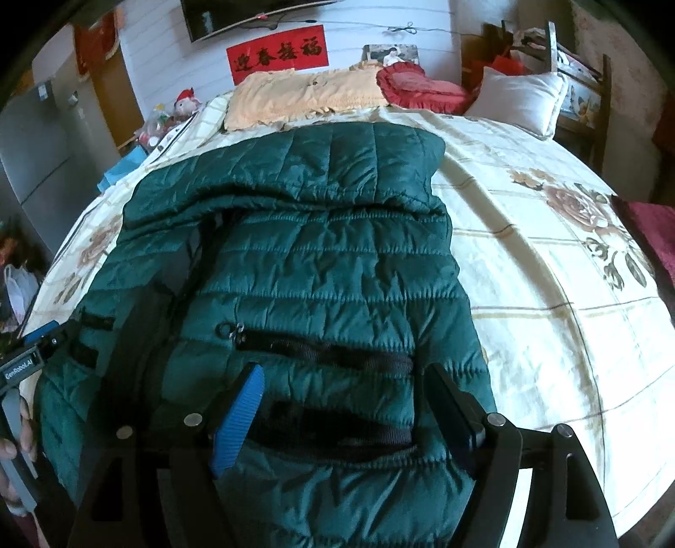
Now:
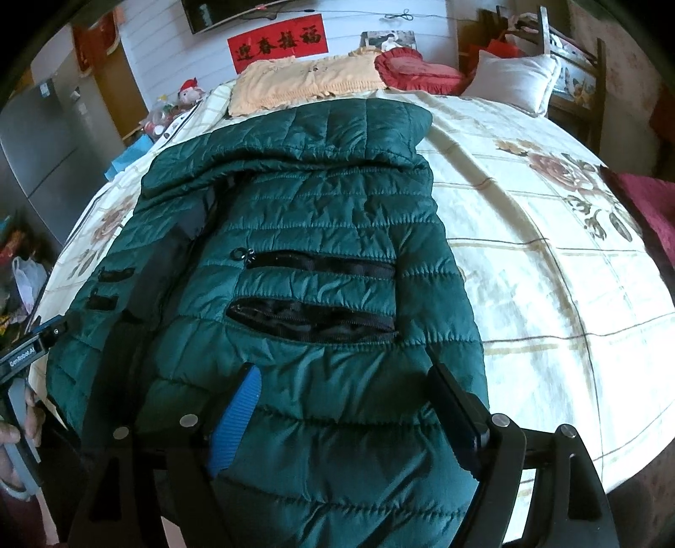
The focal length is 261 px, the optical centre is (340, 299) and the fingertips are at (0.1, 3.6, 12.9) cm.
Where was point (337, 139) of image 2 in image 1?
[341, 176]
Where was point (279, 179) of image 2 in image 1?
[273, 222]
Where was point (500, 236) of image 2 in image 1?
[524, 301]
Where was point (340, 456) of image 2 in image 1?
out of view
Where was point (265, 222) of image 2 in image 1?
[257, 285]
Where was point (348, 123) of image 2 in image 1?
[354, 155]
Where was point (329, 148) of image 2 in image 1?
[332, 187]
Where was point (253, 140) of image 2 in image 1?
[243, 173]
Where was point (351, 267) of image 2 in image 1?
[362, 361]
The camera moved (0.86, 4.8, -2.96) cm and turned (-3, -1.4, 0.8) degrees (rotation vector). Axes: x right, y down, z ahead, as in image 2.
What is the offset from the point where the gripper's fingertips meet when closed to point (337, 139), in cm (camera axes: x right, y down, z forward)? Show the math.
Match in image 1: (341, 176)
Lens distortion: too large to triangulate
Depth ≈ 24.3 cm
Right of the camera ≈ -0.3 cm
Down from the camera ≈ -17.2 cm
Offset = (right, down, depth) − fingertips = (-0.3, -17.2, 24.3) − (0.1, 3.6, 12.9) = (-0.4, -20.8, 11.4) cm
Would closing now pinch that exact spot? no
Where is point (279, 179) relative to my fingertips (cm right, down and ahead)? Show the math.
Match in image 1: (273, 222)
Lens distortion: too large to triangulate
Depth ≈ 26.1 cm
Right of the camera ≈ -6.8 cm
Down from the camera ≈ -13.2 cm
Offset = (right, down, depth) − fingertips = (-6.8, -13.2, 26.1) − (0.1, 3.6, 12.9) = (-6.9, -16.8, 13.2) cm
Would closing now pinch that exact spot? no
